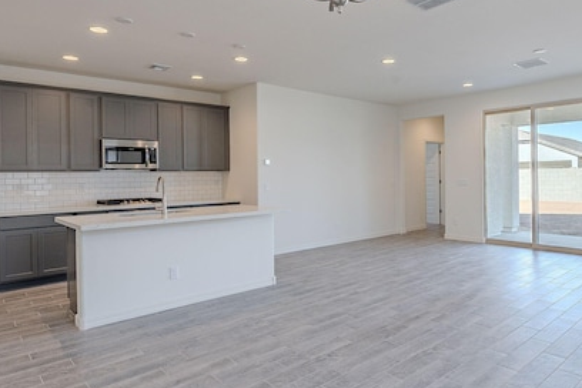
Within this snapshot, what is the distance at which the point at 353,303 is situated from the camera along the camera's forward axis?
13.6 feet

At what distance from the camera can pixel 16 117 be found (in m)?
5.44

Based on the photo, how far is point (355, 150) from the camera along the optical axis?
788cm

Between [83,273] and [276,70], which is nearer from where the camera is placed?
[83,273]

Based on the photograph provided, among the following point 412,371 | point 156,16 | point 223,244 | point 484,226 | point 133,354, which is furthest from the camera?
point 484,226

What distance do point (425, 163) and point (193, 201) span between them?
17.9 feet

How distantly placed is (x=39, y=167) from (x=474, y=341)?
5.52m

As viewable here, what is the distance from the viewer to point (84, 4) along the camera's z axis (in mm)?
3603

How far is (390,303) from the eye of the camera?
4108mm

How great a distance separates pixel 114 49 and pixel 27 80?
5.63 feet

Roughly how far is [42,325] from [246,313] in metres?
1.77

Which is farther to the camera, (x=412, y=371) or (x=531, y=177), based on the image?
(x=531, y=177)

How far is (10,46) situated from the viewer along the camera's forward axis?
483 centimetres

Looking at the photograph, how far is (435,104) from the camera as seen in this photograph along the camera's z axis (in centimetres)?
783

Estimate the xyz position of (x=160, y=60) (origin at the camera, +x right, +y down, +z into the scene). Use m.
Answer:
(-1.63, -1.71, 5.34)

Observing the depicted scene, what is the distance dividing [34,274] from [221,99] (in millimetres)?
3848

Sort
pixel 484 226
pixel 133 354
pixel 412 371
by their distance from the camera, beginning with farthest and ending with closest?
pixel 484 226 → pixel 133 354 → pixel 412 371

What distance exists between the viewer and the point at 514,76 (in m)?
5.81

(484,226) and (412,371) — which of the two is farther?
(484,226)

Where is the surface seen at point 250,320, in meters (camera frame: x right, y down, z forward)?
(-0.35, 1.14, 3.81)

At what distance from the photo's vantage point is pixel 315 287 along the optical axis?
4776 millimetres

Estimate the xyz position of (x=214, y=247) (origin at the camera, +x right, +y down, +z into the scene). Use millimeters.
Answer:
(-794, 568, 4539)

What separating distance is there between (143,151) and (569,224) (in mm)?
6841
